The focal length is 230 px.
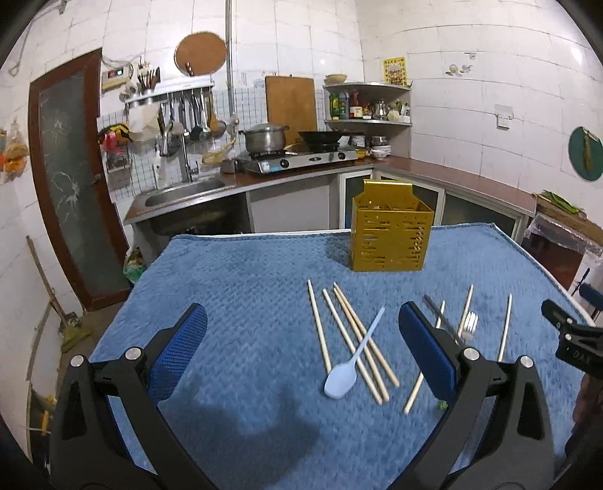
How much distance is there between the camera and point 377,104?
1.559 meters

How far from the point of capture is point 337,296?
38.0 centimetres

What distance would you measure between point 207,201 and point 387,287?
3.111 feet

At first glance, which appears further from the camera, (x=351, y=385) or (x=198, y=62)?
(x=198, y=62)

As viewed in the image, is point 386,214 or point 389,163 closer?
point 386,214

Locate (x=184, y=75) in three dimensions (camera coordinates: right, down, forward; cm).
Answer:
(-75.3, -105.4, 107.5)

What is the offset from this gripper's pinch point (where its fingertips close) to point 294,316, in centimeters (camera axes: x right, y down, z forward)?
(-1.0, 8.3, 21.8)

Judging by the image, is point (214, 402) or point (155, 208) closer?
point (214, 402)

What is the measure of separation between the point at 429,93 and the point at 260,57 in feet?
4.322

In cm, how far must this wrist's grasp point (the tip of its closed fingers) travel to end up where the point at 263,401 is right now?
18.4

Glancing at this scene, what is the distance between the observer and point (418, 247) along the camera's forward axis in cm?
41.0

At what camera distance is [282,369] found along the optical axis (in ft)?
0.865

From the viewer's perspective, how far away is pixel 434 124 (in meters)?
1.456

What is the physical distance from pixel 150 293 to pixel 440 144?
196.9cm

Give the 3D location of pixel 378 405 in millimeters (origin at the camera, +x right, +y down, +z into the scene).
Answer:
(88, 190, 208)

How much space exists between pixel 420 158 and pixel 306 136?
99.4 cm

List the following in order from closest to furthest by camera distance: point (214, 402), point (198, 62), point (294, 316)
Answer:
1. point (214, 402)
2. point (294, 316)
3. point (198, 62)

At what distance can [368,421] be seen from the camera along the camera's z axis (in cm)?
19.2

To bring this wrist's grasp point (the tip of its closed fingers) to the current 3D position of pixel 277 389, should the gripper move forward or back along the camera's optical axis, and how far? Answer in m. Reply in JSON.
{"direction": "forward", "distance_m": 0.107}

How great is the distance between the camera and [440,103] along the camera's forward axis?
1330 mm

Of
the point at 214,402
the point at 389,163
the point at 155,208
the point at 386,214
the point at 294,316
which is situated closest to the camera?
the point at 214,402

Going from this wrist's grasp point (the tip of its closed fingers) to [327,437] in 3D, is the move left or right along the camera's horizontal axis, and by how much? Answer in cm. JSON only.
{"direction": "right", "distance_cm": 2.8}

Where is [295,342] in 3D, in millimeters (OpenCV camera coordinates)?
(-8, 142, 303)

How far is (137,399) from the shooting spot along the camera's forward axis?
4.2cm

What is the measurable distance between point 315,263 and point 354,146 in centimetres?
143.4

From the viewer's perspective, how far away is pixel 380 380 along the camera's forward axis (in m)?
0.234

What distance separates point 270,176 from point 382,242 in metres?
0.881
